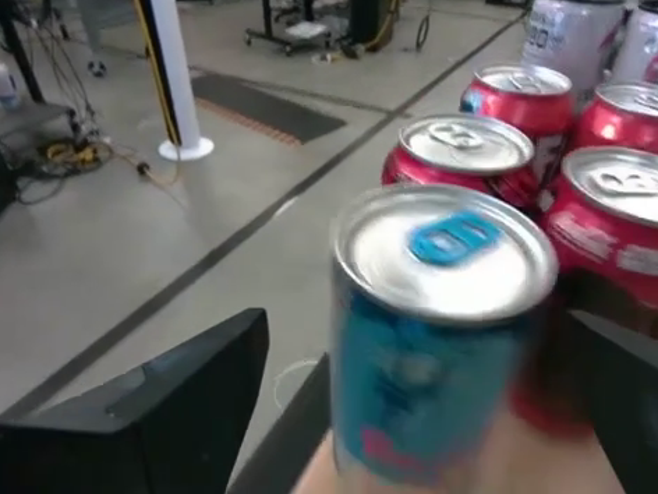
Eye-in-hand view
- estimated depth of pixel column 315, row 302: 162 centimeters
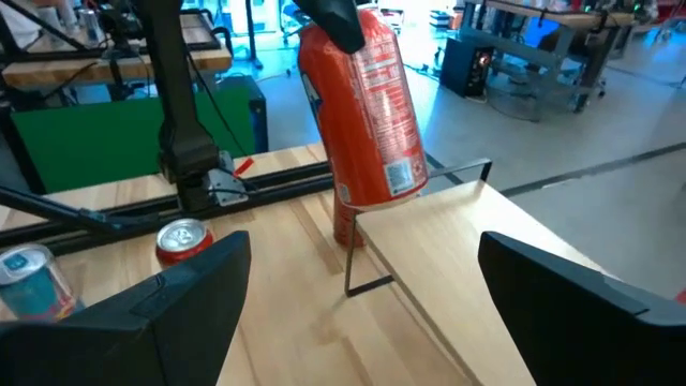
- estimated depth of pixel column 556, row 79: 292 centimeters
